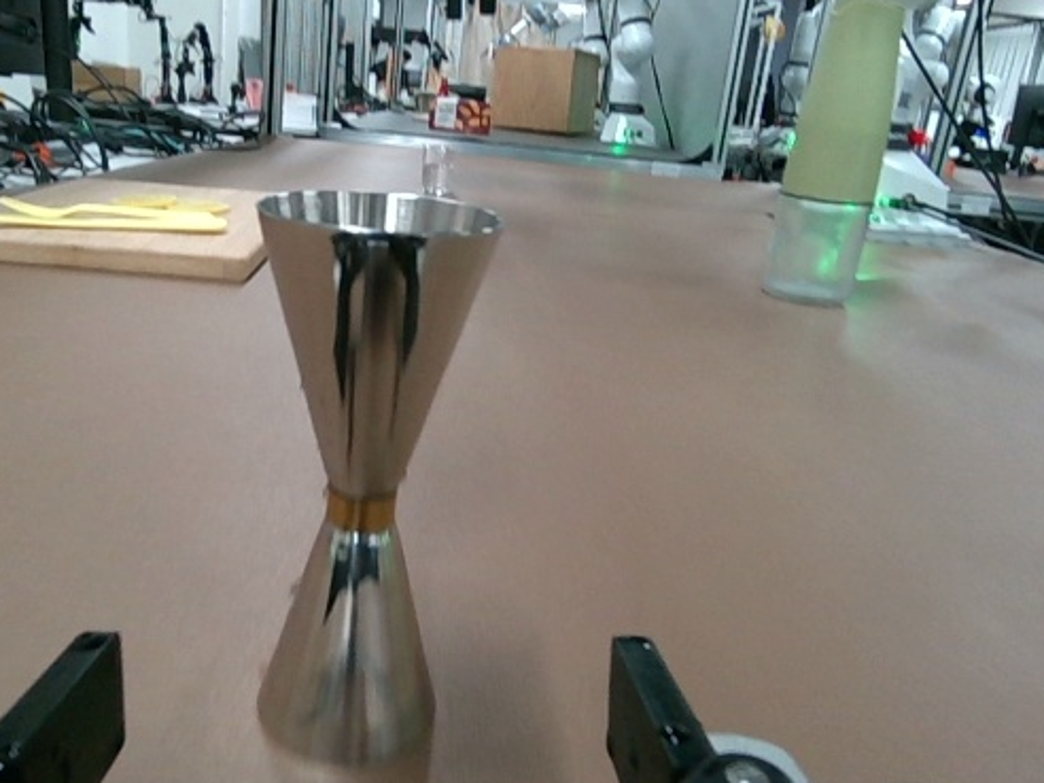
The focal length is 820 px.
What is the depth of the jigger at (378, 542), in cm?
17.8
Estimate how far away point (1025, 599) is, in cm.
26.2
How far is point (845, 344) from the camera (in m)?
0.55
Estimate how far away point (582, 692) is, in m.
0.20
